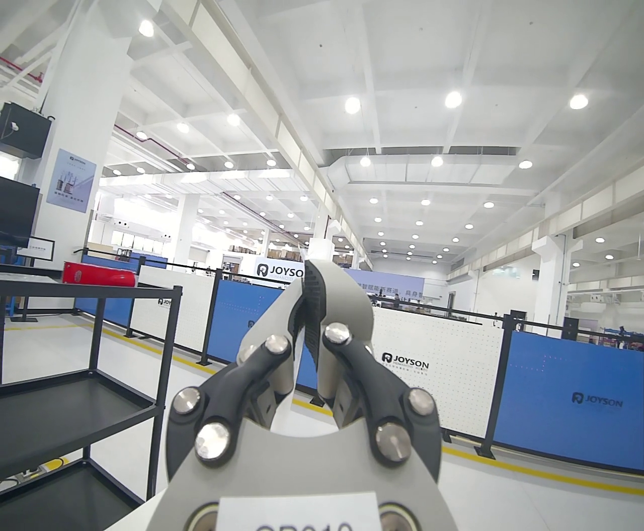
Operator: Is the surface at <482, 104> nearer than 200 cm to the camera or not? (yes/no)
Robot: No
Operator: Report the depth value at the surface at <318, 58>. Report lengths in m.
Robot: I'd say 3.341 m.
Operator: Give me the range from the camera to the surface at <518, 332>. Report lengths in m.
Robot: It's roughly 1.851 m from the lens.
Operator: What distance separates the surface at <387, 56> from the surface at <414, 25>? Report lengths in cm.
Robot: Approximately 47.5 cm.
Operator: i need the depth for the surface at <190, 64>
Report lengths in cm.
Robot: About 329.0 cm.
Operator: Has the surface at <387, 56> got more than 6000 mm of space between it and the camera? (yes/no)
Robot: No
